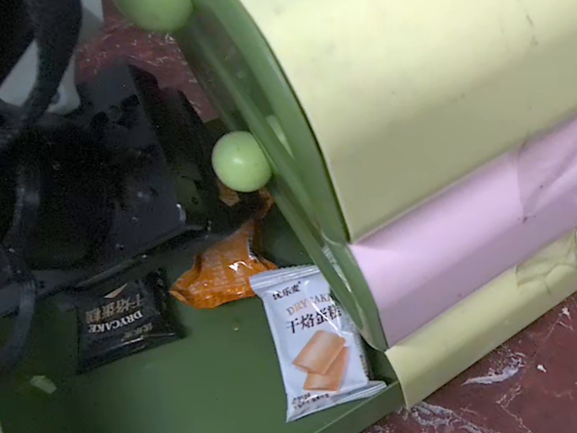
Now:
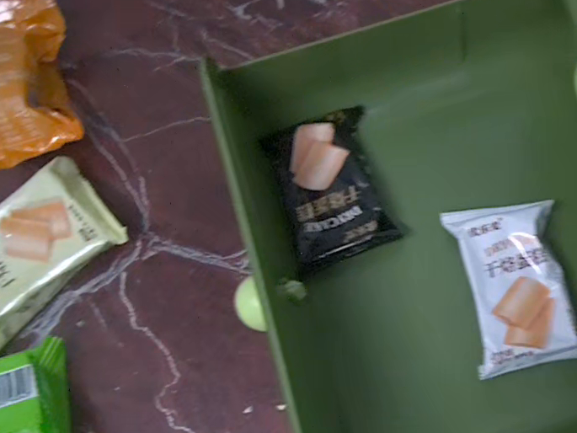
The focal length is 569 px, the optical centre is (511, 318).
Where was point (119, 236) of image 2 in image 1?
out of view
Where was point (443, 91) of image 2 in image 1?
hidden
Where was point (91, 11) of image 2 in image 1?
out of view
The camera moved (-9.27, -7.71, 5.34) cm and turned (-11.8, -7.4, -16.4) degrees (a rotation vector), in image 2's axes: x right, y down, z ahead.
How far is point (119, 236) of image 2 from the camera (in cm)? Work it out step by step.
Same point in image 1: out of view, so can't triangulate
Estimated depth ≈ 27.2 cm
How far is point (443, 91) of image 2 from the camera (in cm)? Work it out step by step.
Same point in image 1: hidden, so can't triangulate
Estimated depth ≈ 30.4 cm
